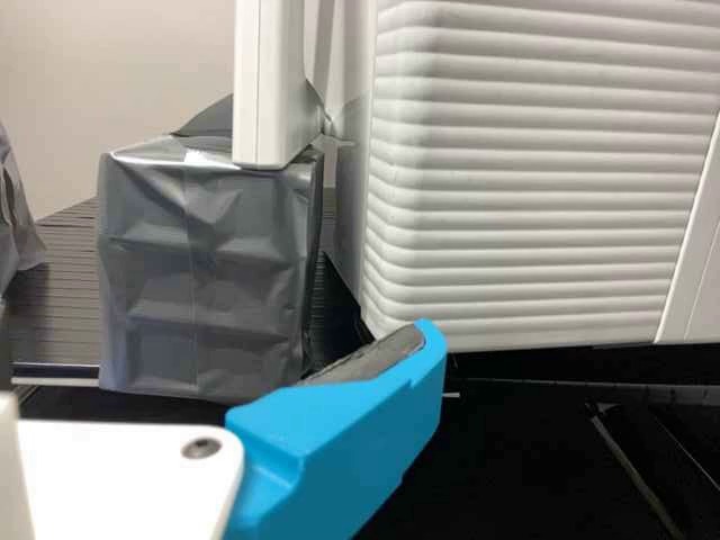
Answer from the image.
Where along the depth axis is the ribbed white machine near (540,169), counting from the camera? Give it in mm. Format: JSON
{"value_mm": 183}
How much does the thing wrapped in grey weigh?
I can't tell its weight from a photo.
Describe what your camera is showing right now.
A block-shaped thing wrapped in shiny grey material stands on a dark ribbed surface, next to a large white object with horizontal ridges. A blue finger attached to a white part reaches in from the bottom, and part of another grey item shows at the left edge. The wall behind is plain and pale.
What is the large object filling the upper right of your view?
A white object with horizontal ridges.
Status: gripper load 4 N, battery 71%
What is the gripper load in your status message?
4 N
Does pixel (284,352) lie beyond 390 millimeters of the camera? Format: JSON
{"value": false}
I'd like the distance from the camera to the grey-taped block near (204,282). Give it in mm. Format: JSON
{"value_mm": 211}
